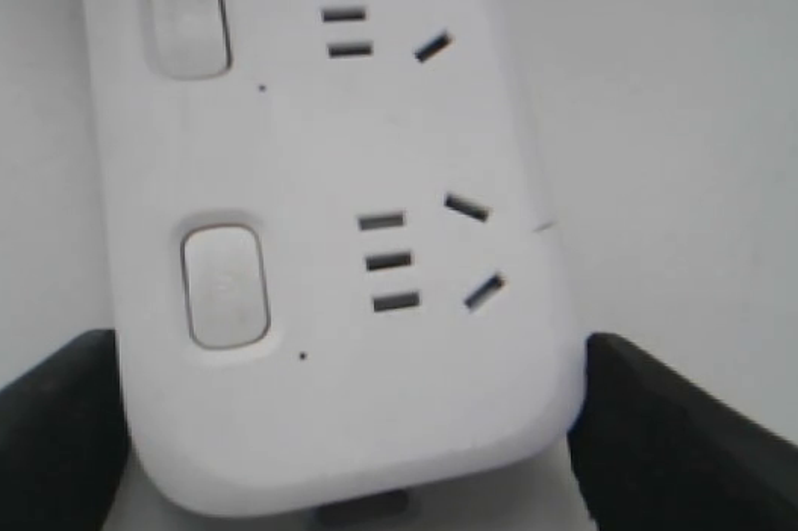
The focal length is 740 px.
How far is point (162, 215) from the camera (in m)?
0.099
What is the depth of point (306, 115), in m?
0.107
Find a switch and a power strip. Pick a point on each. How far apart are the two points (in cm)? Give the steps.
Switch: pixel (223, 257), depth ≈ 9.9 cm
Power strip: pixel (344, 310), depth ≈ 10.0 cm
Gap across the image ≈ 1.8 cm
Depth gap = 10.0 - 9.9 = 0.1 cm
Straight-line distance = sqrt(gap across the image^2 + depth gap^2) = sqrt(1.8^2 + 0.1^2) = 1.8 cm
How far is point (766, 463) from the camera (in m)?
0.079
